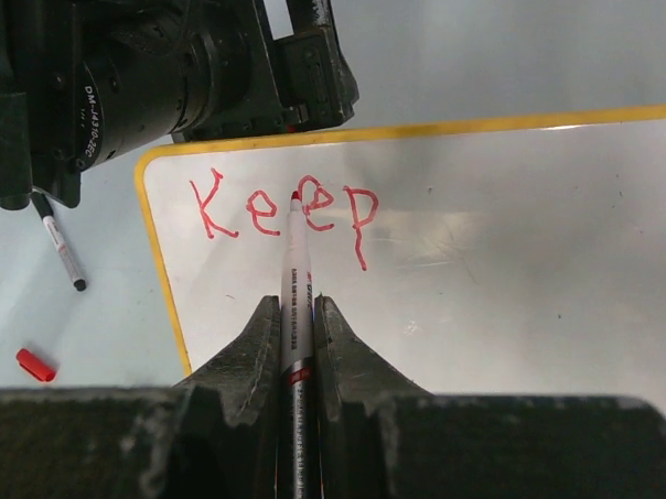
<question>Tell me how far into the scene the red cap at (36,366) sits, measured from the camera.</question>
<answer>That's 39.9 cm.</answer>
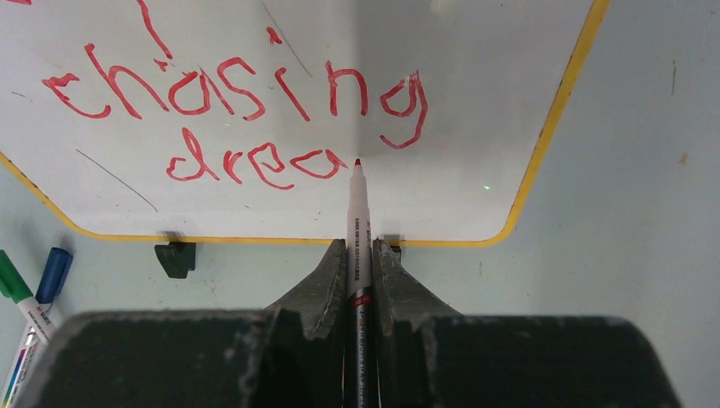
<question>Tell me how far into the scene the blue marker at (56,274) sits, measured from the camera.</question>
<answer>That's 27.5 cm.</answer>
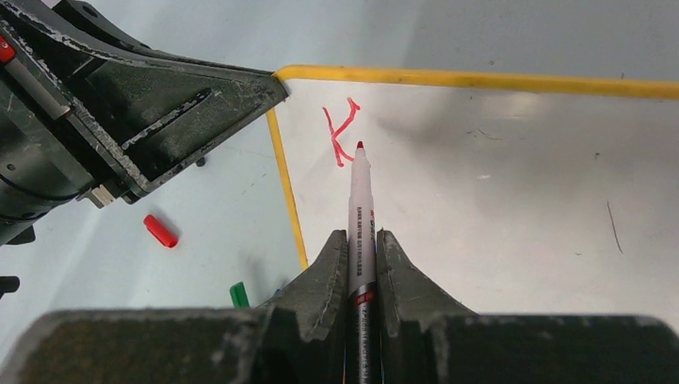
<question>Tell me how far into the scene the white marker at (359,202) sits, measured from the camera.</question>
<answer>That's 15.1 cm.</answer>
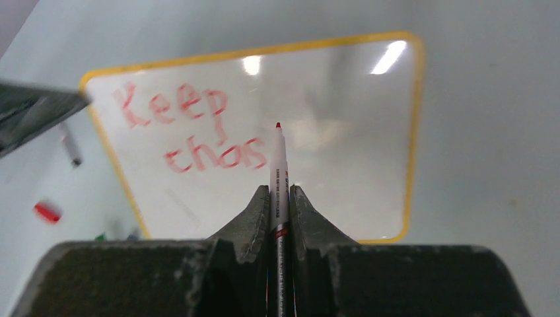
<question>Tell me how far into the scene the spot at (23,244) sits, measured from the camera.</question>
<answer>That's 39.6 cm.</answer>
